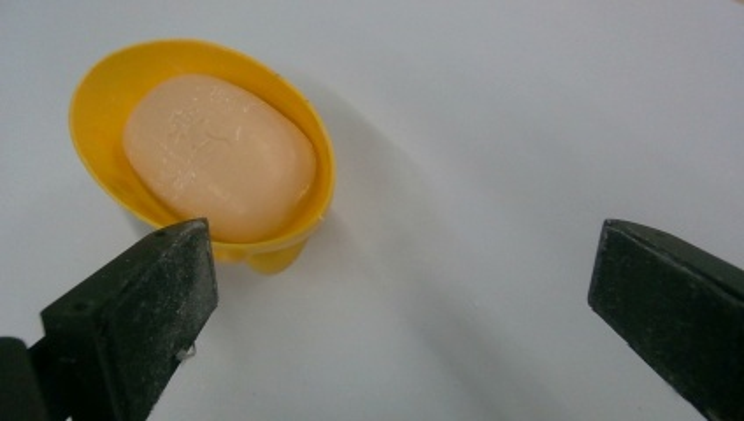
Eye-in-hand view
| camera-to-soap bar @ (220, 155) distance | 5.7 inches |
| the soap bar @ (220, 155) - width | 2.2 inches |
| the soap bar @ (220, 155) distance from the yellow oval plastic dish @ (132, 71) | 2.7 inches |
